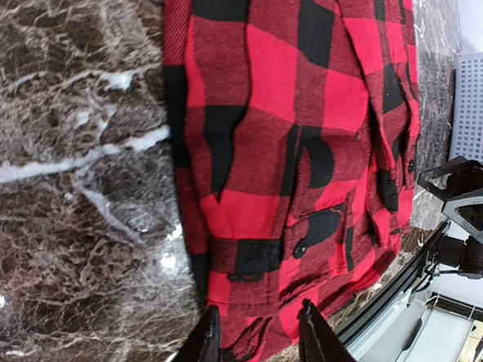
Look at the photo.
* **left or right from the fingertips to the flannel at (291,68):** Right
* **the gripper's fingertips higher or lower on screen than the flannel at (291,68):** Lower
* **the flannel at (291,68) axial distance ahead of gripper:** 7.2 cm
